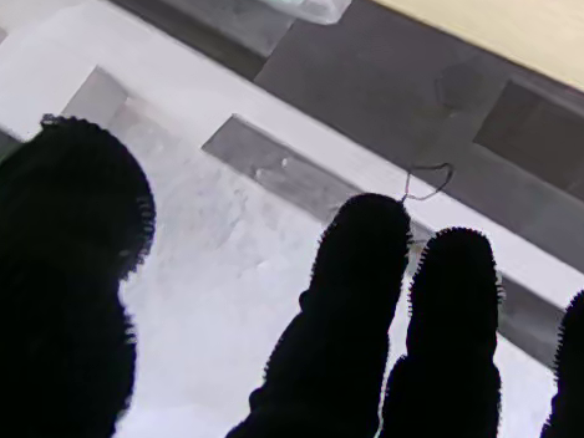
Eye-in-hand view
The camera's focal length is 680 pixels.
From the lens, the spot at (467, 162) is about 18.9 in away.
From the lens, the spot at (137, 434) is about 21.0 in away.
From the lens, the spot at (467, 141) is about 18.9 in away.
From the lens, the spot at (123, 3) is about 22.1 in away.
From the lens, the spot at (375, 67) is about 19.7 in away.
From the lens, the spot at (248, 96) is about 21.1 in away.
